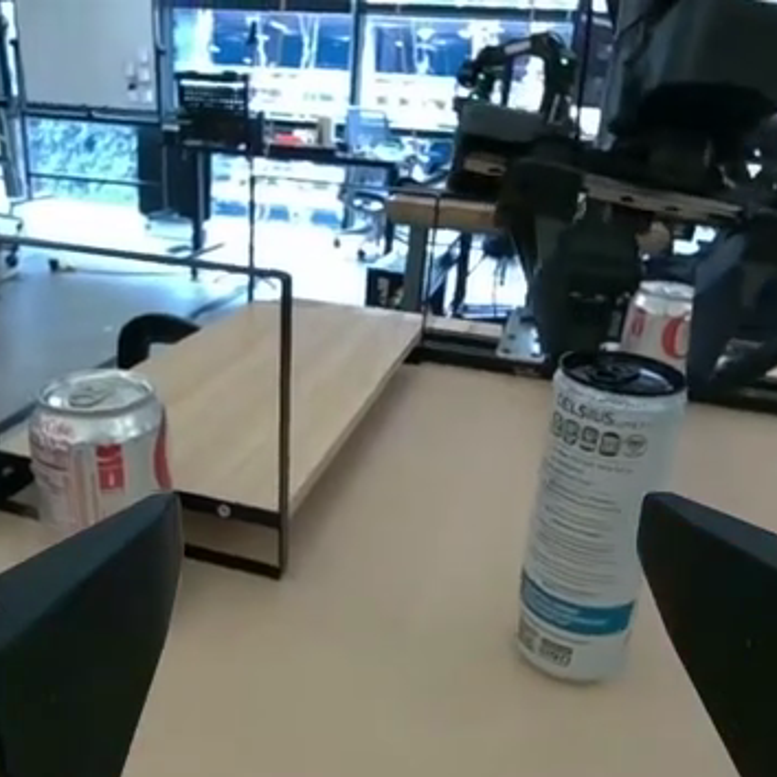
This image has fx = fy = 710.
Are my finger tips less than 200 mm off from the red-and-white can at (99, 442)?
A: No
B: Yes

A

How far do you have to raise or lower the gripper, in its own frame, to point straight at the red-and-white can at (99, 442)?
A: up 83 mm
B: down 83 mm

B

